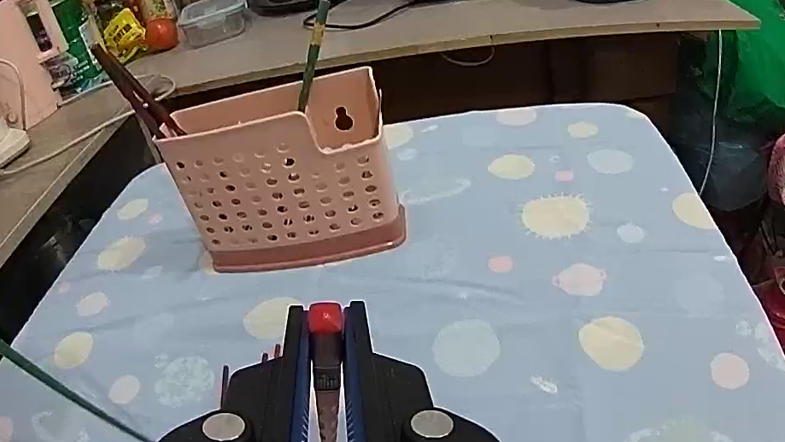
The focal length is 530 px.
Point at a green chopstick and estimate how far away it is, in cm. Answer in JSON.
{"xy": [307, 82], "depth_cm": 44.1}
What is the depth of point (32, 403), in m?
0.399
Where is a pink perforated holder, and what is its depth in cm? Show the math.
Location: (279, 186)
Edges: (184, 199), (387, 155)
Apparent size = √((387 - 184)² + (199 - 155)²) = 208 px
Real size ≈ 18.2 cm
Distance from the camera = focal length × real size / apparent size = 530 × 18.2 / 208 = 46.4 cm
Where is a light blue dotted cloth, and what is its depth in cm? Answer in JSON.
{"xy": [569, 298], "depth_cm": 36.0}
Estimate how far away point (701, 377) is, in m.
0.269
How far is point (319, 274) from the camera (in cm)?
46.0
